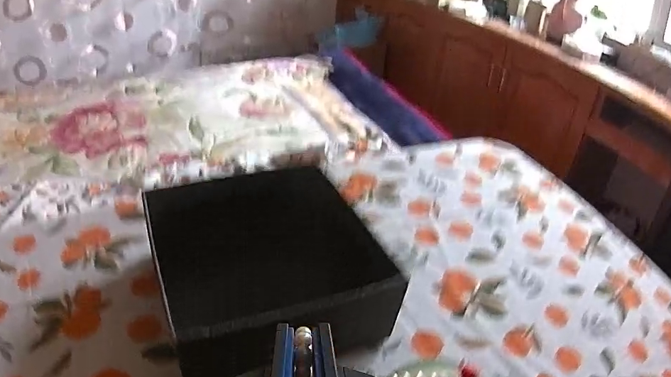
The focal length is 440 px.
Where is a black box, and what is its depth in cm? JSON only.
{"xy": [251, 253], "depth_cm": 31.2}
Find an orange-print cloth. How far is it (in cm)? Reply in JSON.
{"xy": [18, 346], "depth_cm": 23.2}
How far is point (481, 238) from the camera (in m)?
0.352
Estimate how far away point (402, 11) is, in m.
1.739
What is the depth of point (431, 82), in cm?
172.0
